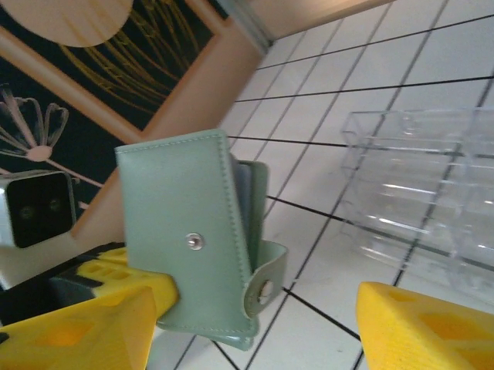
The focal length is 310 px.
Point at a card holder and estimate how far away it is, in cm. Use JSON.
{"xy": [184, 225], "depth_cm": 15.2}
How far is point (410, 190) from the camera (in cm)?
31.0
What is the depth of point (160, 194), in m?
0.153
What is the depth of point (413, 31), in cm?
43.8
